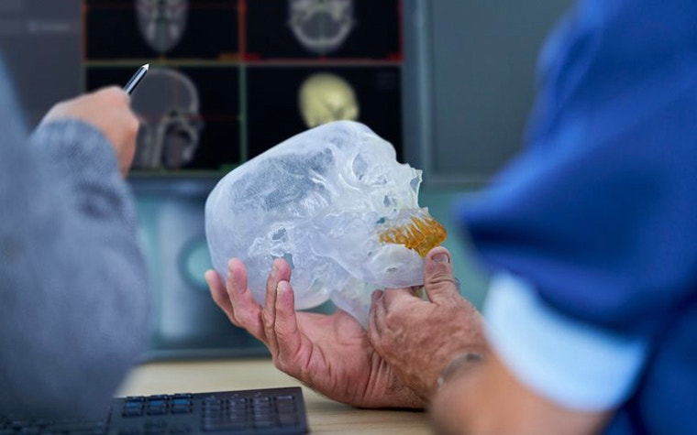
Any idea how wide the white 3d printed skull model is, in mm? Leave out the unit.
153

